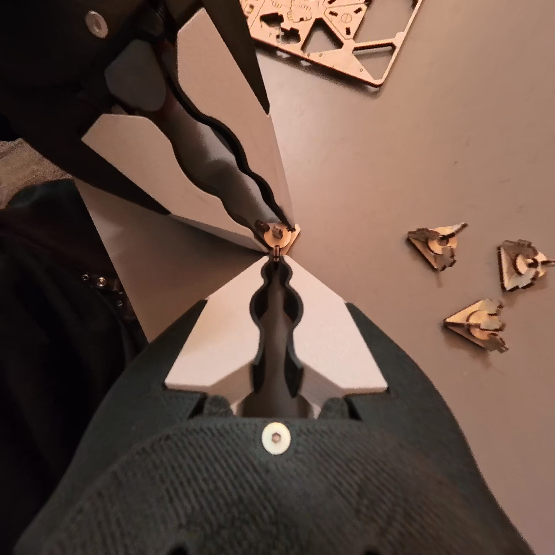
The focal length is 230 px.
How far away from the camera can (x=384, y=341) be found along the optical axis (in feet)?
0.25

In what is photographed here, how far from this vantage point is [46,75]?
3.01 inches

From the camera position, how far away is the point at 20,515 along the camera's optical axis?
0.14 metres

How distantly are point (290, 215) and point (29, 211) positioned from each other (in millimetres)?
306

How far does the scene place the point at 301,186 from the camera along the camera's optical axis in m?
0.16

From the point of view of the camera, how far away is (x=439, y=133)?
0.16 m

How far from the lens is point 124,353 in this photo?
235 millimetres

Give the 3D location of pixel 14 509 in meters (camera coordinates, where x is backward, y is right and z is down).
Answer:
(-0.139, -0.157, 0.138)

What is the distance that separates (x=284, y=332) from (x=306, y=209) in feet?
0.28

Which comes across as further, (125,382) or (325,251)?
(325,251)

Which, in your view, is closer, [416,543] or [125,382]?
[416,543]

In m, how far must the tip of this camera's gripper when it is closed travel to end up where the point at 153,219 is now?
0.10

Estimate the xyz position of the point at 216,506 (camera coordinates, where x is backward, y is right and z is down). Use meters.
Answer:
(-0.041, -0.011, 0.040)

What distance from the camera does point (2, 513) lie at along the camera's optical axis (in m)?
0.13

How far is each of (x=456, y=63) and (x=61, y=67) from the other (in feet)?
0.75

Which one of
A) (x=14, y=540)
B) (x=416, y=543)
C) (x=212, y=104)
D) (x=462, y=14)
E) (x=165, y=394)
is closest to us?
(x=416, y=543)

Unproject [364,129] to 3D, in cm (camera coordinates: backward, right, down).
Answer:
(-16.4, 6.2, -10.4)

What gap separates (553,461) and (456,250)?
140 millimetres

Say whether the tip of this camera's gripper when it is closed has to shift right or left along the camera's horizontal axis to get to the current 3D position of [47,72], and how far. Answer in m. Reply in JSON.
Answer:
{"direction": "left", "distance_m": 0.075}

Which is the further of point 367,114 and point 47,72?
point 367,114

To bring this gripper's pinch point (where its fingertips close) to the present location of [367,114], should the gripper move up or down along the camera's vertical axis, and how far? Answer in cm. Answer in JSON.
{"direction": "up", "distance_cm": 10.1}

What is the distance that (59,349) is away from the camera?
0.624 feet

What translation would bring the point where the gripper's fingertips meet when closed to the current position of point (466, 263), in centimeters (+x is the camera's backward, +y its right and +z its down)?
(-0.1, 12.5, 0.5)

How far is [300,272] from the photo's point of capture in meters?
0.11

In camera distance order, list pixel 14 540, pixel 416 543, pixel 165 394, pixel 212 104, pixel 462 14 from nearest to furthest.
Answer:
1. pixel 416 543
2. pixel 165 394
3. pixel 212 104
4. pixel 14 540
5. pixel 462 14

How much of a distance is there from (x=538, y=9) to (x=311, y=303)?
0.879ft

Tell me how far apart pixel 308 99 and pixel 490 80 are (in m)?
0.12
